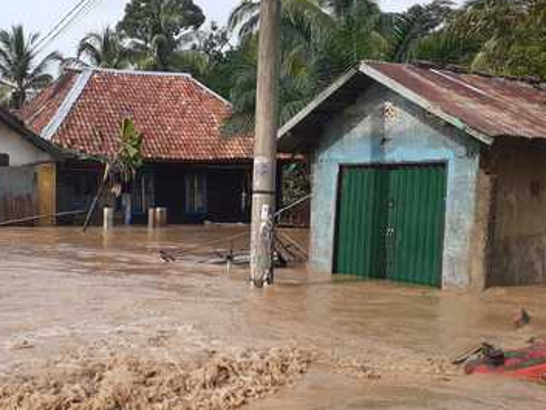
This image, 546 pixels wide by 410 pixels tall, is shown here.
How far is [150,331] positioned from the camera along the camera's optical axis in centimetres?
683

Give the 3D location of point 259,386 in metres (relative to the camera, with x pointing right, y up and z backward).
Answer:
(-0.10, -1.31, -5.19)

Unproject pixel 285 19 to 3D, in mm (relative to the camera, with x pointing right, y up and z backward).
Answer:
(346, 5576, -21918)

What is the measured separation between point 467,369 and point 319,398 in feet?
4.79

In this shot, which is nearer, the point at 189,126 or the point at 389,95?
the point at 389,95

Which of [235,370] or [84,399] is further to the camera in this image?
[235,370]

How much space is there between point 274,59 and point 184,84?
62.5 feet

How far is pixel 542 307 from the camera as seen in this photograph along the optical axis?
9393 mm

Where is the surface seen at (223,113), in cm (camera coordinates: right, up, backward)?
(-189, 346, -2729)

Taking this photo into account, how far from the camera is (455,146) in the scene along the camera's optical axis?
411 inches

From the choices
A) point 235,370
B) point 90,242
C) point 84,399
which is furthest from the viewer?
point 90,242

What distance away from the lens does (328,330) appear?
7.57 m

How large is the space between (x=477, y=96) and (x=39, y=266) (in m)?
7.74

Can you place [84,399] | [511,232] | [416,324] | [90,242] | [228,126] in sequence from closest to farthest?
[84,399] < [416,324] < [511,232] < [90,242] < [228,126]

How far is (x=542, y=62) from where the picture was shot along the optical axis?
735 centimetres

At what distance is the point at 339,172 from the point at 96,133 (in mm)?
14081

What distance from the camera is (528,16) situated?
5.81 meters

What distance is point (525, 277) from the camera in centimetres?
1072

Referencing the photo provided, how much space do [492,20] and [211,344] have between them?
142 inches

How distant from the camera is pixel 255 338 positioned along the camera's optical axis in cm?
686

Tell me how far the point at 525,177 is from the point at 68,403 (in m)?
7.95

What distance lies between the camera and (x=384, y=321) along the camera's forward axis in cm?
824

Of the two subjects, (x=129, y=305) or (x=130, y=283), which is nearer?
(x=129, y=305)
